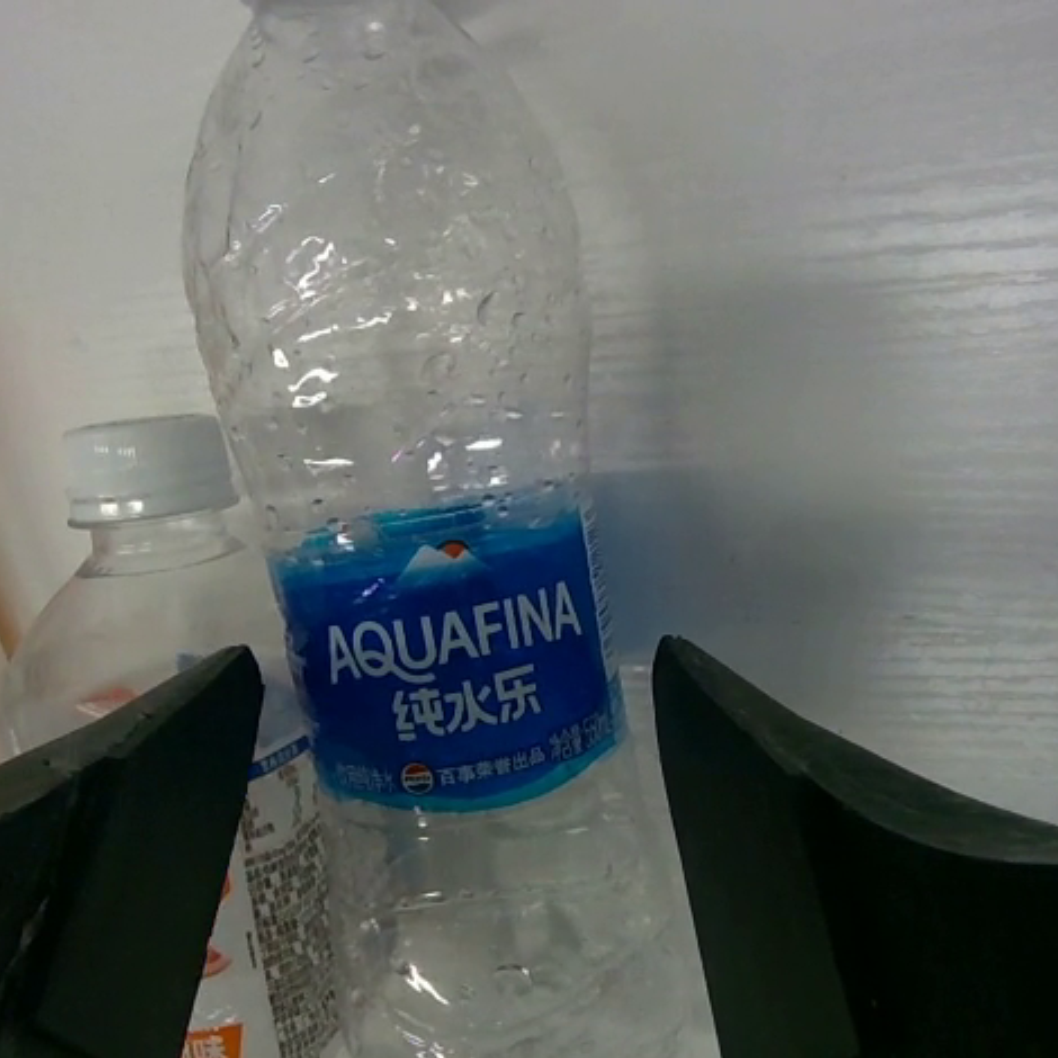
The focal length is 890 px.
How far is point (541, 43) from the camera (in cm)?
16.3
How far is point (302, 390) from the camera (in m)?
0.134
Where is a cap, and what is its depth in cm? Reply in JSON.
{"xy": [158, 467], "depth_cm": 16.1}
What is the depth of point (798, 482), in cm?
16.4
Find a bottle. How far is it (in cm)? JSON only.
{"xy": [383, 275], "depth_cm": 13.0}
